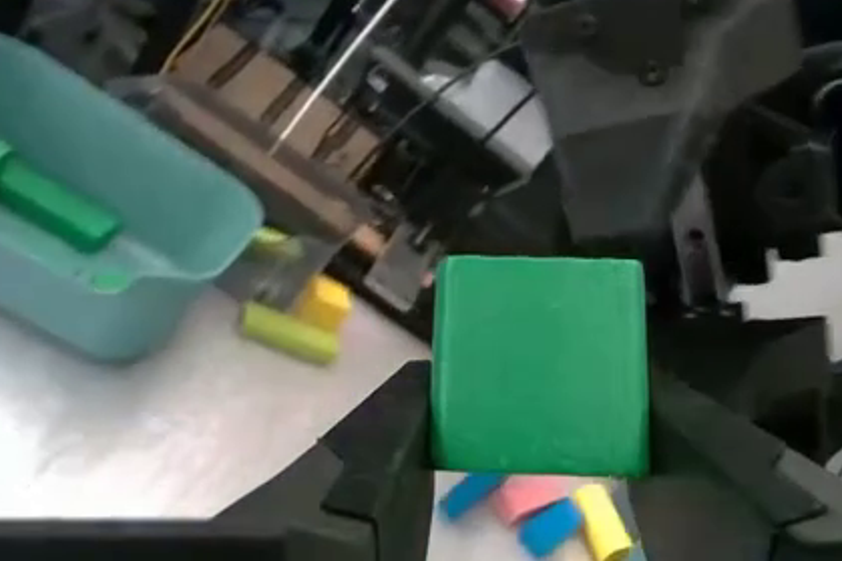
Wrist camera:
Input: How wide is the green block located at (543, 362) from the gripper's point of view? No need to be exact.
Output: Width-wise, the green block located at (543, 362) comes in at 3 centimetres.
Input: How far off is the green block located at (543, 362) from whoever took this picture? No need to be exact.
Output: The green block located at (543, 362) is at a depth of 8 centimetres.
